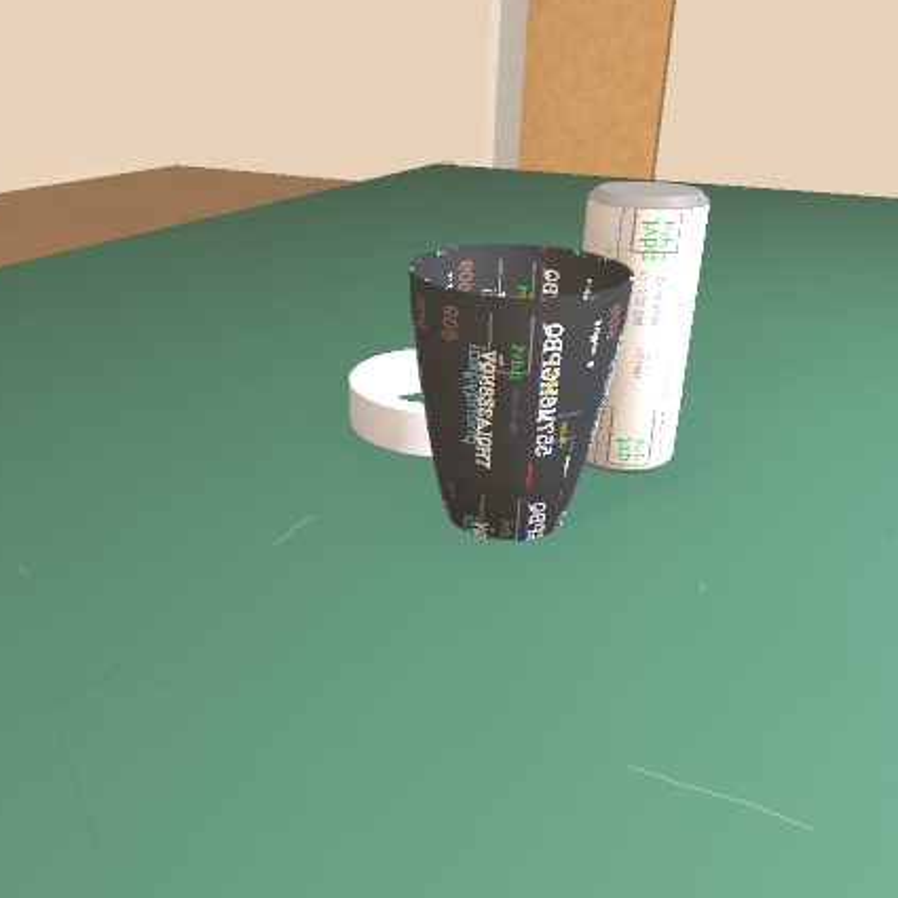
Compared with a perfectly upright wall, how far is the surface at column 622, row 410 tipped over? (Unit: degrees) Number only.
0
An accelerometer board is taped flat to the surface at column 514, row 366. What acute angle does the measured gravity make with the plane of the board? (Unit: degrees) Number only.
6
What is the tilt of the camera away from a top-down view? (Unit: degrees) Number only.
64
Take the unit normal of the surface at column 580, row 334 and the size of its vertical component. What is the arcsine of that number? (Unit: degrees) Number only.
5
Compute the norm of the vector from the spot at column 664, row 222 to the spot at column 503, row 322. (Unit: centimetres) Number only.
11
